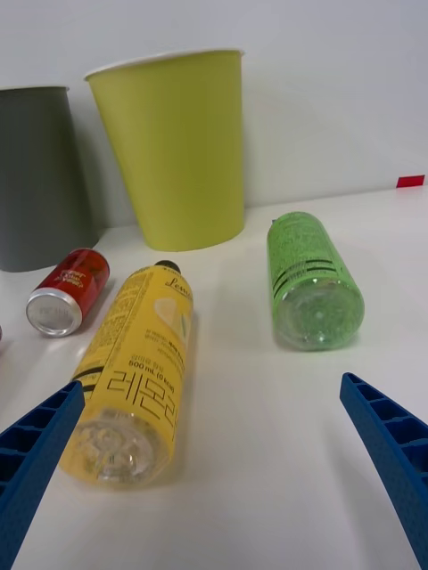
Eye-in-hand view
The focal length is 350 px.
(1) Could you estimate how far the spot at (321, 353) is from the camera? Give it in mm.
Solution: approx. 262 mm
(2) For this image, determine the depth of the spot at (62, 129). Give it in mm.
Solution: approx. 473 mm
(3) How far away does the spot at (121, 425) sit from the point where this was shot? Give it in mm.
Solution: approx. 165 mm
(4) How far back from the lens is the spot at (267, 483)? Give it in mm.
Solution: approx. 180 mm
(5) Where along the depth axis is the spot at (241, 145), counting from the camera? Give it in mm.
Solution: approx. 487 mm
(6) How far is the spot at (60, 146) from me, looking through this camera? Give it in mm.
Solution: approx. 473 mm
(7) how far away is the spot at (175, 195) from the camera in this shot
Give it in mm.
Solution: approx. 450 mm
